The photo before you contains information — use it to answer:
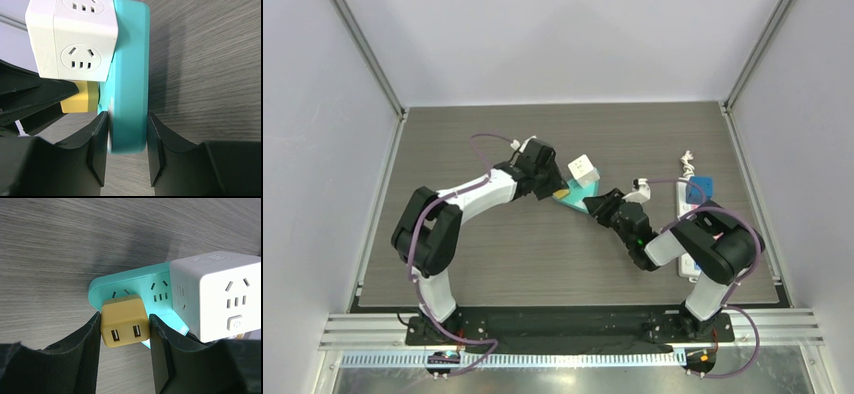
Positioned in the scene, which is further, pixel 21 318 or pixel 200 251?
pixel 200 251

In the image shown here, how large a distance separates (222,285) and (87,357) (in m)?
0.096

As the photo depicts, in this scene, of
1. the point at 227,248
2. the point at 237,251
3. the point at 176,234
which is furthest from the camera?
the point at 237,251

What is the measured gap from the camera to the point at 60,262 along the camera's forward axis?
0.537 ft

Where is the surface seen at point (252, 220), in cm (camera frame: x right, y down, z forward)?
(24.4, -15.3, 31.6)

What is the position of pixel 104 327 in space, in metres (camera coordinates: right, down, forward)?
(-0.020, 0.024, 0.127)

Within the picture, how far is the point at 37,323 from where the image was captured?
6.77 inches

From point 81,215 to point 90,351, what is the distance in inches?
5.24

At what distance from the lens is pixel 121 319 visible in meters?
0.128

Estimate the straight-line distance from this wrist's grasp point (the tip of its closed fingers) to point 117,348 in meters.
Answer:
0.114

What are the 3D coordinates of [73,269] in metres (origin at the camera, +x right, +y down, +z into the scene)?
(-0.062, -0.030, 0.173)

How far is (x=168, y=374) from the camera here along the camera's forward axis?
0.076m

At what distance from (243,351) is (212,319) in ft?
0.295

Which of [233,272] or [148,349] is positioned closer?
[233,272]

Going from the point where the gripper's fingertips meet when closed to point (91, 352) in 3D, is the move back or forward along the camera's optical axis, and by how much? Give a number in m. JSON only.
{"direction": "back", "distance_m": 0.052}

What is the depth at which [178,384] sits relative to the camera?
0.227 feet

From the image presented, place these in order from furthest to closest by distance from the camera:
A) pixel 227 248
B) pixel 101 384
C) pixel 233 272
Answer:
1. pixel 227 248
2. pixel 101 384
3. pixel 233 272

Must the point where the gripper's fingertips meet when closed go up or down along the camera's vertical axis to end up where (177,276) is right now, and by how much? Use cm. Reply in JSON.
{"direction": "up", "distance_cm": 3.6}

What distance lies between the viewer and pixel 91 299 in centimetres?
16.3

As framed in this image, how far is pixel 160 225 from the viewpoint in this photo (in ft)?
0.690

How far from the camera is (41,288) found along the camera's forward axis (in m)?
0.162

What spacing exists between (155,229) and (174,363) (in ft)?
0.600

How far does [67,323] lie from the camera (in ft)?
0.622

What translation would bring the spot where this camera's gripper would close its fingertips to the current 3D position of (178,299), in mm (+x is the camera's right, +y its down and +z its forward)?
(48, -16, 0)

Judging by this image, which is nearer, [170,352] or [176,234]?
[170,352]

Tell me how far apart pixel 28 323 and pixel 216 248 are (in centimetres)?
31.1
